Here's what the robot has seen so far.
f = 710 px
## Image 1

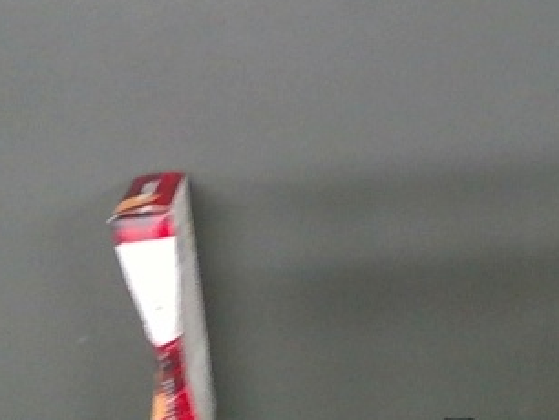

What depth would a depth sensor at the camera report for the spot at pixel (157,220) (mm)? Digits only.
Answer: 468
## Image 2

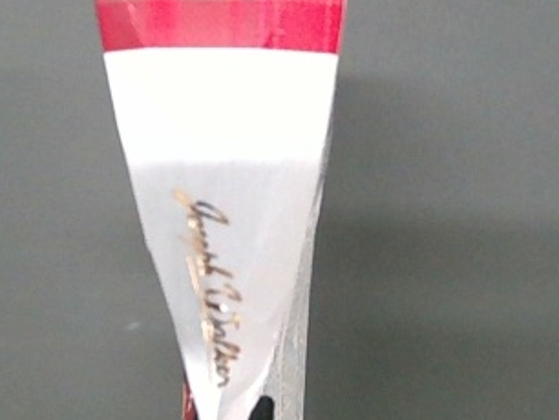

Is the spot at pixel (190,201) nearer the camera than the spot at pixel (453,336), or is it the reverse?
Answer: spot at pixel (190,201)
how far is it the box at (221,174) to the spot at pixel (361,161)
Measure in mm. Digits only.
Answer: 238
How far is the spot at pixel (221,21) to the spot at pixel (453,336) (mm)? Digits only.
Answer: 297
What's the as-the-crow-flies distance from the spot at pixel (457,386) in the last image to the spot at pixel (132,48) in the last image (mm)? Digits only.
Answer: 319
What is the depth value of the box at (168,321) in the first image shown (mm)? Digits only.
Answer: 489
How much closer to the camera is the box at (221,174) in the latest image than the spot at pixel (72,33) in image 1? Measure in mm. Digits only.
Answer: 406
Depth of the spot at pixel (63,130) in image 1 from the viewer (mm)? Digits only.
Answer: 557
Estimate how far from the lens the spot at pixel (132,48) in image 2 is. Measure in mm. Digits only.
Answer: 129
